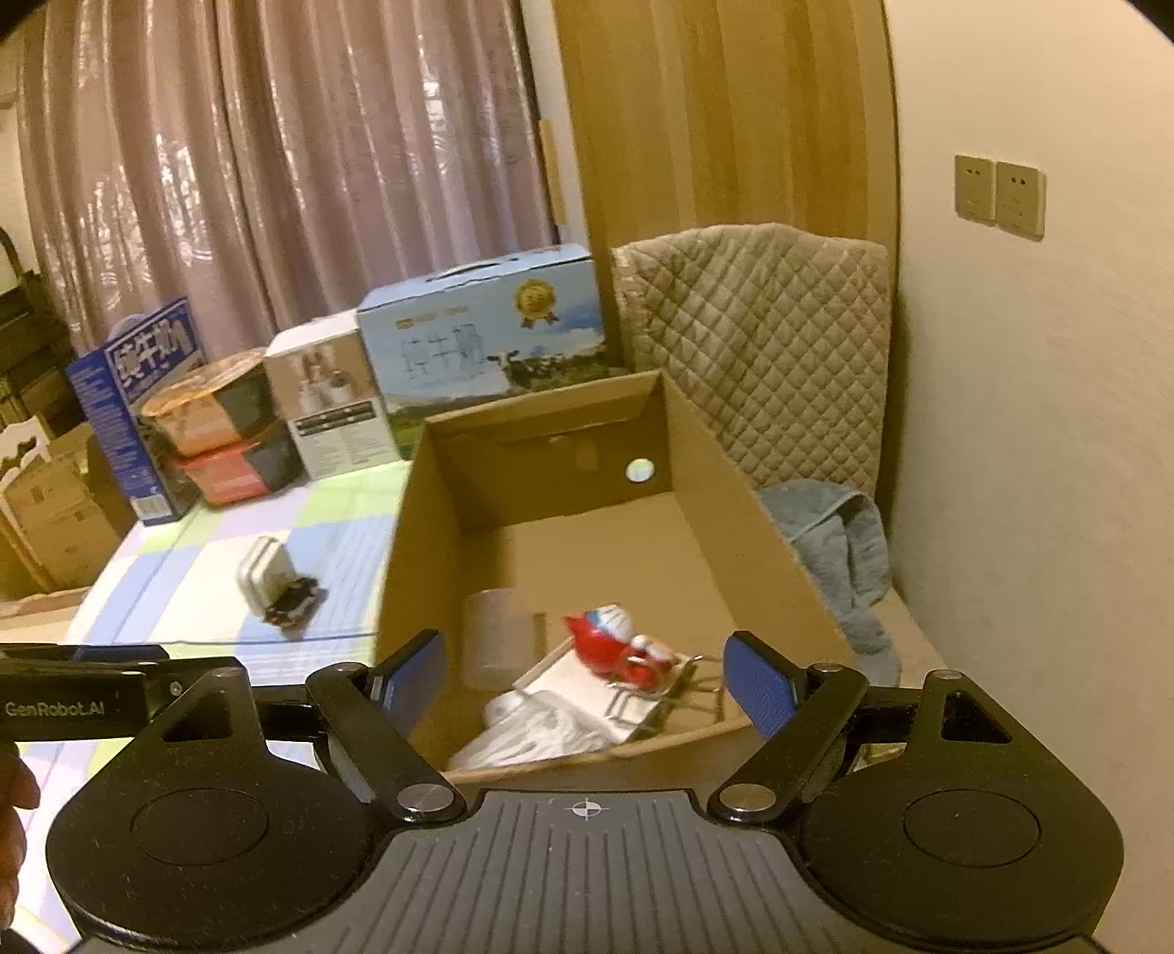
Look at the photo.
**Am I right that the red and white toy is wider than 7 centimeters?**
No.

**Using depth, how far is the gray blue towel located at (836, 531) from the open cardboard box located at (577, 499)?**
Roughly 45.3 centimeters in a straight line.

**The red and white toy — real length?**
Approximately 6.9 centimeters.

